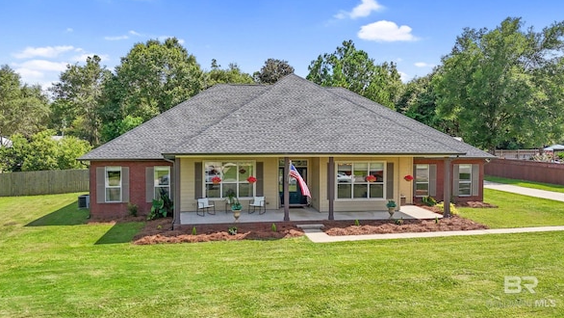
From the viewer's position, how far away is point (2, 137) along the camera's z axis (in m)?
40.8

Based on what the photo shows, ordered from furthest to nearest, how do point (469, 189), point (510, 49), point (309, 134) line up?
point (510, 49)
point (469, 189)
point (309, 134)

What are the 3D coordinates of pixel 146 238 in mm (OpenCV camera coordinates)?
(-4238, 2487, 11823)

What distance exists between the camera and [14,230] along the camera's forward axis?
13.5m

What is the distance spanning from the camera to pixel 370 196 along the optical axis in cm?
1613

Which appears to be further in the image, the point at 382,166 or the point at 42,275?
the point at 382,166

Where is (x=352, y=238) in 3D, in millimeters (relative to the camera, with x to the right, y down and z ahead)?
(2211, 2486, 11956)

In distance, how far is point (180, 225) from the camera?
13.3 m

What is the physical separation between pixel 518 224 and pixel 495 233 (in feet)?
7.92

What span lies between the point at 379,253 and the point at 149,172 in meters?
10.3

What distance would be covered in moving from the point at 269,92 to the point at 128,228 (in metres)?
8.70

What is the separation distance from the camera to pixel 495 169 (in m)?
33.8

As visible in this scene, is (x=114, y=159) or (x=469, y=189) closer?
(x=114, y=159)

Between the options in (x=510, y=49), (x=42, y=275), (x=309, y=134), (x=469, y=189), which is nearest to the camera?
(x=42, y=275)

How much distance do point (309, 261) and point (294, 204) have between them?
731cm

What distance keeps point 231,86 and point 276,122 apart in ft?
25.4

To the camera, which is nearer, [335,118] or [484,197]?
[335,118]

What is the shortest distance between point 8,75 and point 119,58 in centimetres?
1125

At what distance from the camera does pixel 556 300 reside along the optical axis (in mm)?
7351

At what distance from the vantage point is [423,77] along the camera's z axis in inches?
2231

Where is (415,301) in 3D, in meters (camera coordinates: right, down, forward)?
(2.52, 2.69, 7.27)

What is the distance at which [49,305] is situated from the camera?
6.88 m

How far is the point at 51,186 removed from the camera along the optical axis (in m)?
23.5
